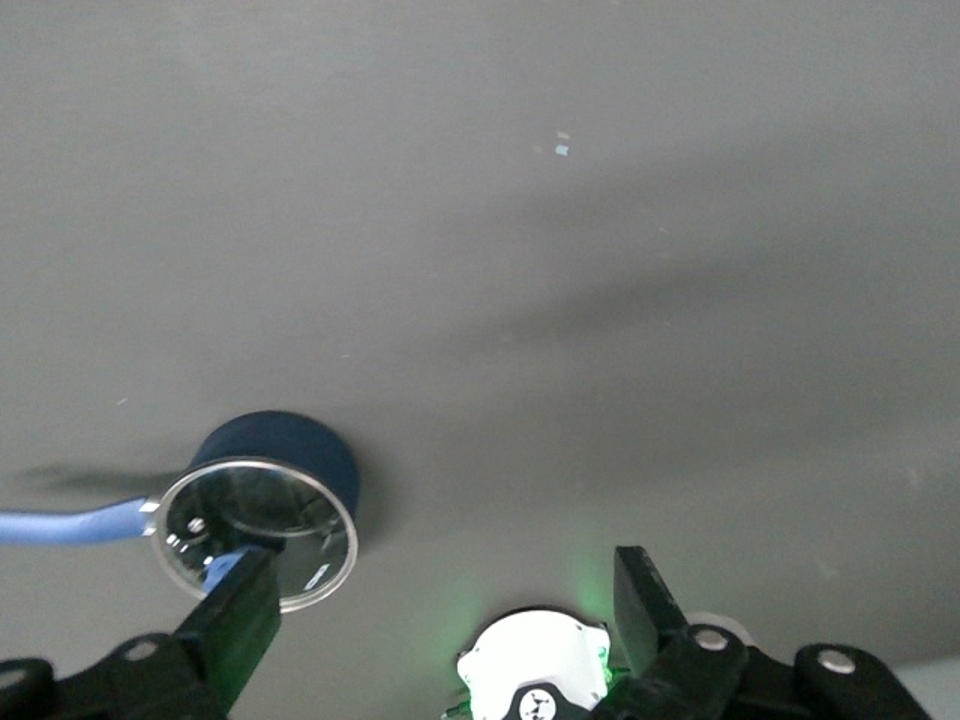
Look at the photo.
distance left right from fingers to the blue handle located at (122, 521)?
A: left: 30 cm
B: right: 30 cm

A

how much further forward from fingertips to the blue handle located at (122, 521)
A: 32 cm
B: 48 cm

A

